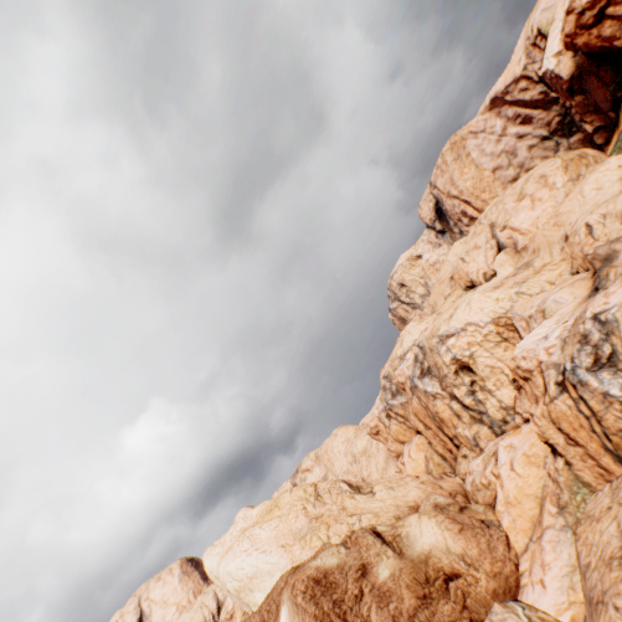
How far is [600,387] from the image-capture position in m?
18.5

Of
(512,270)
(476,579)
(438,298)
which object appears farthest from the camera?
(438,298)

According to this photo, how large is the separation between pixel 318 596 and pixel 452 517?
1186 centimetres

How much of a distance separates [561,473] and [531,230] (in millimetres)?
35554

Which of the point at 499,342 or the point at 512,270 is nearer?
the point at 499,342

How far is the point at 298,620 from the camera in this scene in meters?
20.0

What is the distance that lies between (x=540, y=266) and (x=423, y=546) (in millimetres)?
30255

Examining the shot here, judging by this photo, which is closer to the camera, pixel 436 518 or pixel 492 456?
pixel 436 518

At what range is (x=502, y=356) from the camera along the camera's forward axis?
3804 centimetres

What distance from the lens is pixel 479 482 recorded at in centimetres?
3045

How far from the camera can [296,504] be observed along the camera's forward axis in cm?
3304

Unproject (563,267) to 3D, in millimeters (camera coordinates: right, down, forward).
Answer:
(23119, -3805, 36188)

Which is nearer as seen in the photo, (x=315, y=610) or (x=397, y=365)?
(x=315, y=610)

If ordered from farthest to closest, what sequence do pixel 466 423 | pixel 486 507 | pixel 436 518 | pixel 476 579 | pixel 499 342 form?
pixel 466 423, pixel 499 342, pixel 486 507, pixel 436 518, pixel 476 579

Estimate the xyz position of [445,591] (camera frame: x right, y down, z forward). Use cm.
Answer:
(780, 1624, 2157)

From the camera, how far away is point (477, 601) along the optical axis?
2159 cm

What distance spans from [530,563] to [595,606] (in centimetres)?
2480

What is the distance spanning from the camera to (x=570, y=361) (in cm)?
2035

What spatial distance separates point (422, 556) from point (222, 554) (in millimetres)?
21371

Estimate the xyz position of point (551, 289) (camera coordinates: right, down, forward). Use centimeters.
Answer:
(2176, -174, 3549)

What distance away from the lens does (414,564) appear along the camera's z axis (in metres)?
23.0

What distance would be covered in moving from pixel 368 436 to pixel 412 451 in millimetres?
14313

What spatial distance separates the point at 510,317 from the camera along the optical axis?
1513 inches
